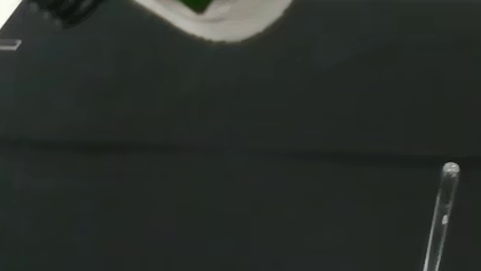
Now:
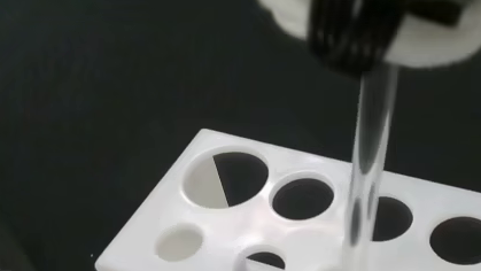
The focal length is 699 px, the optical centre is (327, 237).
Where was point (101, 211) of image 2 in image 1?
out of view
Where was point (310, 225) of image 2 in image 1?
out of view
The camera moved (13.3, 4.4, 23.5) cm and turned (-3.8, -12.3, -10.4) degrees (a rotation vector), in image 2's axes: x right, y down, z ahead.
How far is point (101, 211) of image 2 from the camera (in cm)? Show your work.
In image 1: out of view, so can't triangulate
Depth ≈ 37.0 cm
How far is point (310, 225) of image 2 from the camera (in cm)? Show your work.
In image 1: out of view, so can't triangulate
Depth ≈ 22.6 cm
